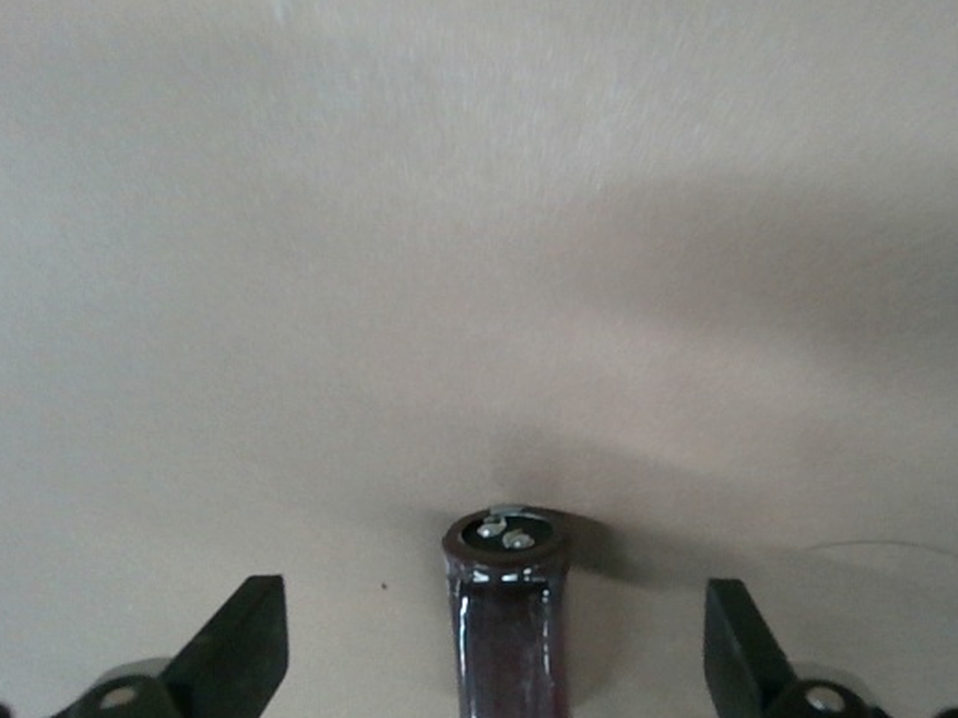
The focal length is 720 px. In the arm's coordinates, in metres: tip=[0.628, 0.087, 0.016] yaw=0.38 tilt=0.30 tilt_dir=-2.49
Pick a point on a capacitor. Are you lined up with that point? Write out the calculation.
Capacitor: pixel (507, 635)
Going straight down, the gripper lands at: (495, 617)
Error right in the image ≈ 0.006 m
Error up in the image ≈ 0.001 m
Image right, in the arm's axes = (cos(yaw), sin(yaw)) = (cos(0.38), sin(0.38)) = (0.929, 0.371)
Image up, in the arm's axes = (-sin(yaw), cos(yaw)) = (-0.371, 0.929)
Move = error right * image right + error up * image up = 0.006 * (0.929, 0.371) + 0.001 * (-0.371, 0.929) = (0.005, 0.003) m
Target = tip + move = (0.628, 0.087) + (0.005, 0.003) = (0.633, 0.090) m
Length of the move = sqrt(0.005^2 + 0.003^2) = 0.006 m
Lined up (within 0.02 m)? 0.006 < 0.02, so yes
